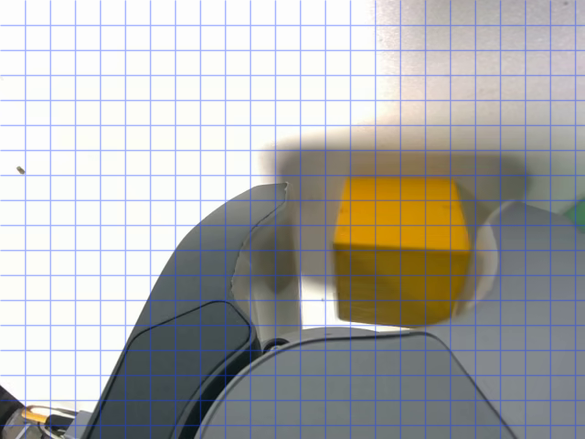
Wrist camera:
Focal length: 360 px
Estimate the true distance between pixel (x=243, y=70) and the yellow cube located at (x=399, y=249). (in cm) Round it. 8
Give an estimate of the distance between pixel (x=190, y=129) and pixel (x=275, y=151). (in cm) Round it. 4
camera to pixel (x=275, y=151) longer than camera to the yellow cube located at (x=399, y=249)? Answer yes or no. Yes.
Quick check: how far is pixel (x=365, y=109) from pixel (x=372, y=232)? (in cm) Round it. 4
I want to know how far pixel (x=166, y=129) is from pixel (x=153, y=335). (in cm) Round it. 10
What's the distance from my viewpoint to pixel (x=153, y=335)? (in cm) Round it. 7
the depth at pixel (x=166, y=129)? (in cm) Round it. 15
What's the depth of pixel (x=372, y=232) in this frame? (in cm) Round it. 11
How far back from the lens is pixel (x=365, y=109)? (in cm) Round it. 12
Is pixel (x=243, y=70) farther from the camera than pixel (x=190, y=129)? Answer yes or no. No.
